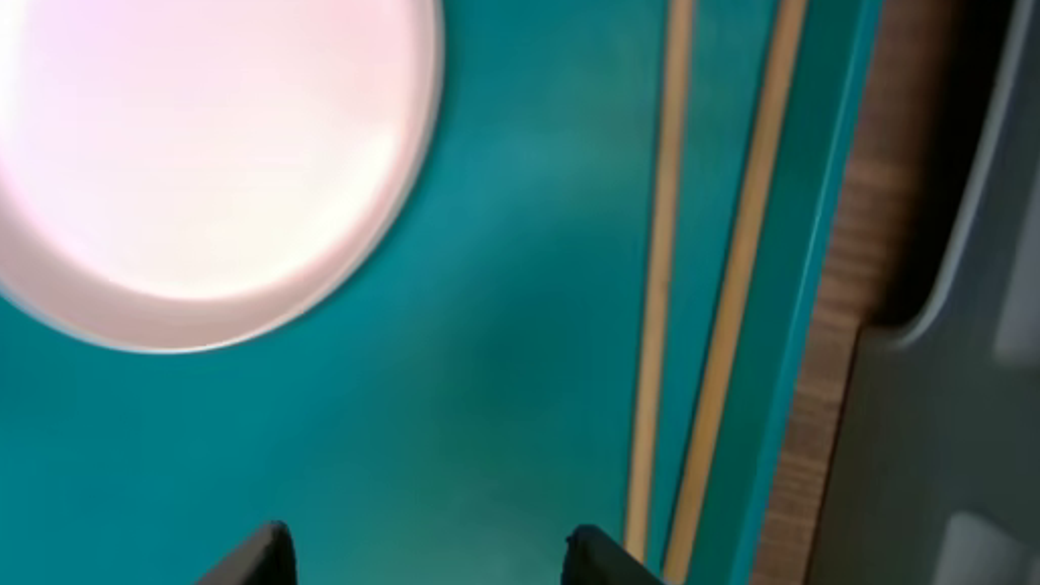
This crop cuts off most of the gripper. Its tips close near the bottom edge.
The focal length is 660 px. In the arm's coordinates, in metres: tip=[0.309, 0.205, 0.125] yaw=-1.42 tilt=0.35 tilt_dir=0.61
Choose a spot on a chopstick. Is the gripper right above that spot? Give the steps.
Chopstick: pixel (782, 59)
Going straight down, the gripper lands at: (488, 381)
Offset right in the picture ≈ 0.083 m
Offset up in the picture ≈ 0.098 m
Picture right, in the arm's axes = (cos(yaw), sin(yaw)) = (cos(-1.42), sin(-1.42)) = (0.150, -0.989)
Picture up, in the arm's axes = (-sin(yaw), cos(yaw)) = (0.989, 0.150)
Move = offset right × picture right + offset up × picture up = 0.083 × (0.150, -0.989) + 0.098 × (0.989, 0.150) = (0.109, -0.067) m
Goal = tip + move = (0.309, 0.205) + (0.109, -0.067) = (0.418, 0.138) m
Length of the move = √(0.109² + (-0.067)²) = 0.128 m
Lined up (within 0.02 m)? 0.128 ≥ 0.02, so no
